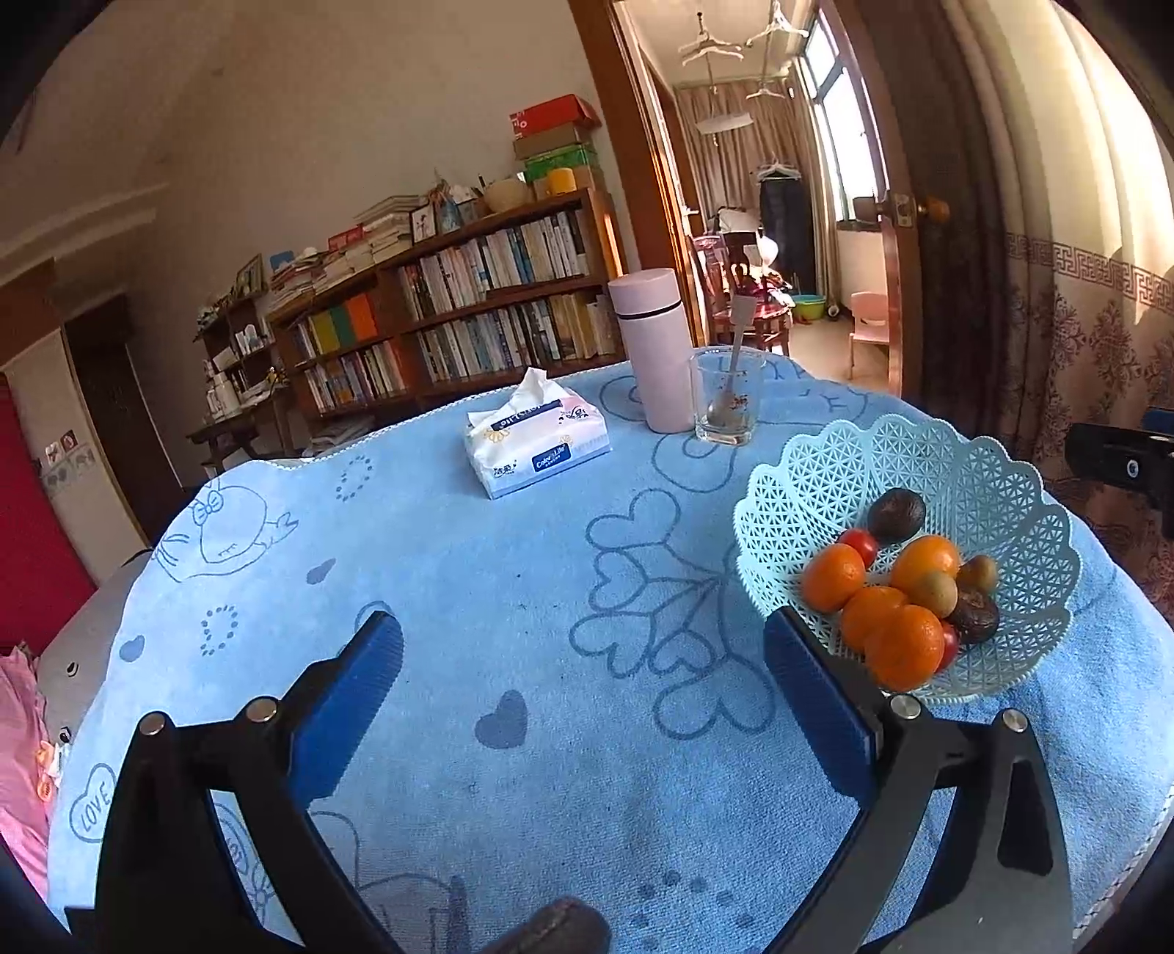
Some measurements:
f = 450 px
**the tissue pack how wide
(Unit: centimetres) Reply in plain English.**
I'd put it at 12.3 cm.

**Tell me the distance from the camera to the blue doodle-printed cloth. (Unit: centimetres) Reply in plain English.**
20.6 cm from the camera.

